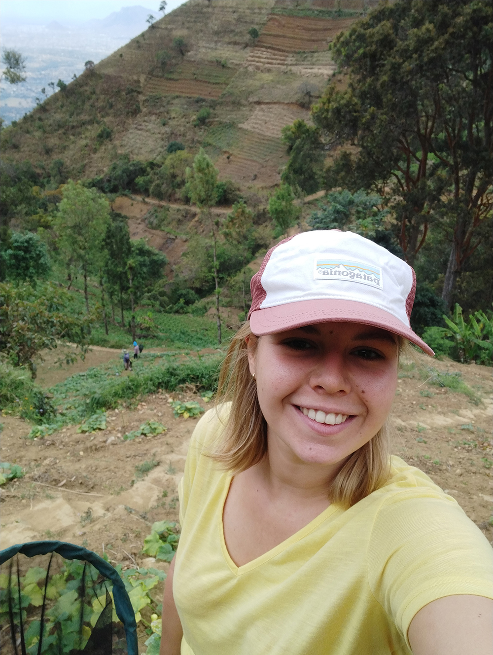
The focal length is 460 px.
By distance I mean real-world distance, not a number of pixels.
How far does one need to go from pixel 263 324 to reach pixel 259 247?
28.8 meters

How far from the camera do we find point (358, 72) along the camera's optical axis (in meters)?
13.5

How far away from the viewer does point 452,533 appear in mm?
877

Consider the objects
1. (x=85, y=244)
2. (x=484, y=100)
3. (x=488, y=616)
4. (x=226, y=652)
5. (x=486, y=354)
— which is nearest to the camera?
(x=488, y=616)

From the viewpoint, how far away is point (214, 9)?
58.8 metres

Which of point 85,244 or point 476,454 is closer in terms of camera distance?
point 476,454

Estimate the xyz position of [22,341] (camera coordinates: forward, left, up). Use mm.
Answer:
(8664, 4206, -264)

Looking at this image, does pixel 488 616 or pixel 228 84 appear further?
pixel 228 84

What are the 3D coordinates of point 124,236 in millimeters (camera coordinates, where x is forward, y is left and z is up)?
(22094, 5840, 4354)

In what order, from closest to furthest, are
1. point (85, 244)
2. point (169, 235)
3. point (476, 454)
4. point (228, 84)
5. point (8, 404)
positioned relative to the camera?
1. point (476, 454)
2. point (8, 404)
3. point (85, 244)
4. point (169, 235)
5. point (228, 84)

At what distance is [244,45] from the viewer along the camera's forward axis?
54969 mm

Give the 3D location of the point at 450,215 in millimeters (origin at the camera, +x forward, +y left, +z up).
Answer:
(14438, -6391, 3492)

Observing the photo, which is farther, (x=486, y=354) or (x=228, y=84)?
(x=228, y=84)

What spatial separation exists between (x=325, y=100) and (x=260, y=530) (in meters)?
15.4

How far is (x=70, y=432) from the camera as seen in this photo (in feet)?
17.5

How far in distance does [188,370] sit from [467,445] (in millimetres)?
3583

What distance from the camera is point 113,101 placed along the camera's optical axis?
50.7 meters

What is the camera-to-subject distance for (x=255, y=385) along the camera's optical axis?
4.58 feet

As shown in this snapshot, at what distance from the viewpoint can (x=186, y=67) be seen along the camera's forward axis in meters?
53.9

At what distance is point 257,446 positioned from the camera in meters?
1.37

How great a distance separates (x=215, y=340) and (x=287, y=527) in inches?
827

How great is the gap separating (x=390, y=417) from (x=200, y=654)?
0.82 metres

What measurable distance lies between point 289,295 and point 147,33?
68540 millimetres
